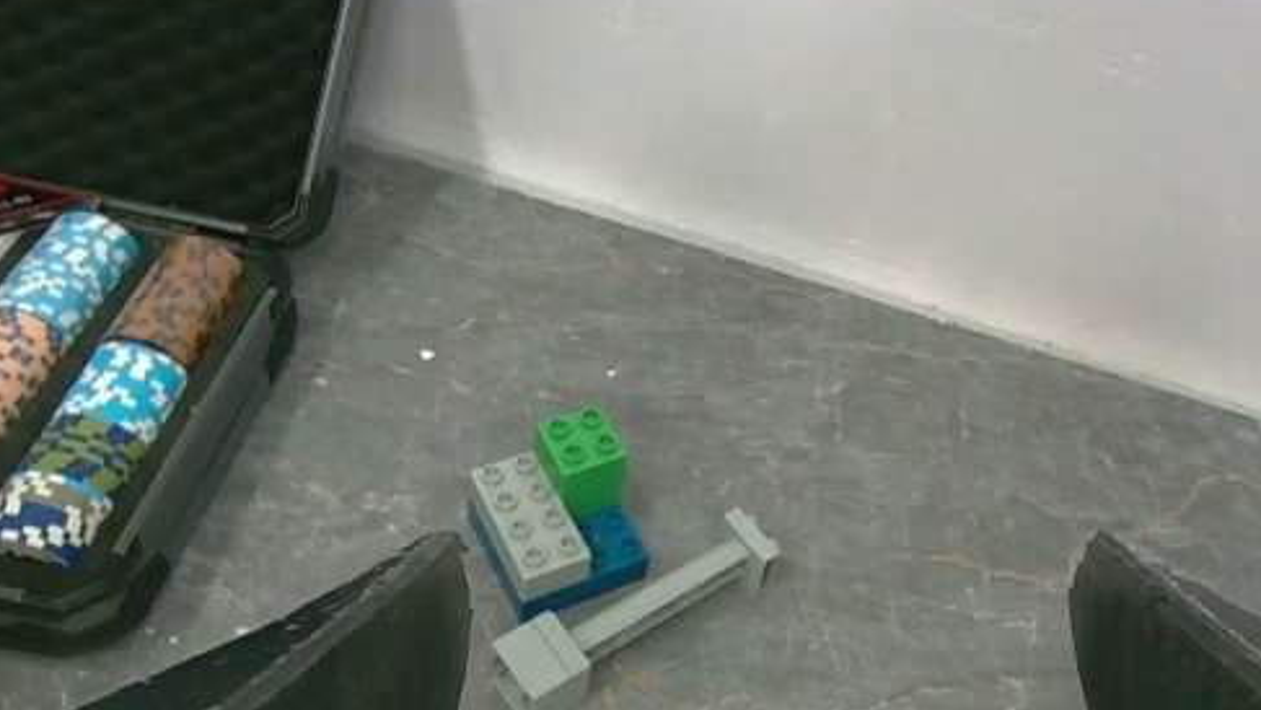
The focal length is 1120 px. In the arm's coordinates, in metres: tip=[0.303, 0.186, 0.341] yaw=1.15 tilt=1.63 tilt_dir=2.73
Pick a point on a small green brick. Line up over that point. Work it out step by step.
Small green brick: at (578, 441)
Where the gripper would land: below the picture
Error right in the picture ~ -0.039 m
Error up in the picture ~ 0.250 m
Picture right, in the arm's axes = (cos(yaw), sin(yaw)) = (cos(1.15), sin(1.15)) = (0.408, 0.913)
Picture up, in the arm's axes = (-sin(yaw), cos(yaw)) = (-0.913, 0.408)
Move = error right * picture right + error up * picture up = -0.039 * (0.408, 0.913) + 0.250 * (-0.913, 0.408) = (-0.244, 0.066) m
New position = tip + move = (0.303, 0.186) + (-0.244, 0.066) = (0.059, 0.252) m
Distance to move = sqrt((-0.244)**2 + 0.066**2) = 0.253 m
Lined up to begin with (within 0.02 m)? 0.253 >= 0.02, so no
